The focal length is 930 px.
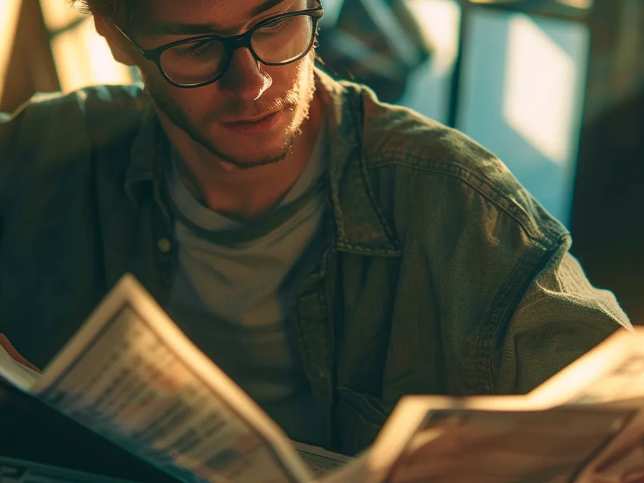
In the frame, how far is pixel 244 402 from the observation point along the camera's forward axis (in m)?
0.50

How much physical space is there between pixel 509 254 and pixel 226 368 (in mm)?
377

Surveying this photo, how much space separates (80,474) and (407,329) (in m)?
0.42

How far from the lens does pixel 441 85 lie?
1956mm

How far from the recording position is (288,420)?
1071 mm

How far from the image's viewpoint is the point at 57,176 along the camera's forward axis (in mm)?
1131

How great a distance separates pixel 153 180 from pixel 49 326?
22 cm

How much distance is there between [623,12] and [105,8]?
96cm

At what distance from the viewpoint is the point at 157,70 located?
102 cm

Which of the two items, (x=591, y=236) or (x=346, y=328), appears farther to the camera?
(x=591, y=236)

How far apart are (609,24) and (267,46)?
91cm

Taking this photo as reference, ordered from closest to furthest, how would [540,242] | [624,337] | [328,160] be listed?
[624,337]
[540,242]
[328,160]

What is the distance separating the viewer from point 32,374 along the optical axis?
2.19 feet

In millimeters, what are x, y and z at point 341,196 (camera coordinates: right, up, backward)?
(22, 50, -1037)

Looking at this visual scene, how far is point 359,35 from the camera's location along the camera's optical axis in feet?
6.25

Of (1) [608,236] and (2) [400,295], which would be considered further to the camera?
(1) [608,236]

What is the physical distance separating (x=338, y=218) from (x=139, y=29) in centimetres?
29

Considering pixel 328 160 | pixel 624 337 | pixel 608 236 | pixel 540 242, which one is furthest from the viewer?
pixel 608 236

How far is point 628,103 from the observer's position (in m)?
1.64

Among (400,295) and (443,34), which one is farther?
(443,34)

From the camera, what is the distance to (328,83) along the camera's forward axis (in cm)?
110

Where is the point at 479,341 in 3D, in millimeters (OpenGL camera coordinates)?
(151, -96, -896)

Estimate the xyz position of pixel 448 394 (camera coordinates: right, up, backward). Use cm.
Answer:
(13, -16, -95)
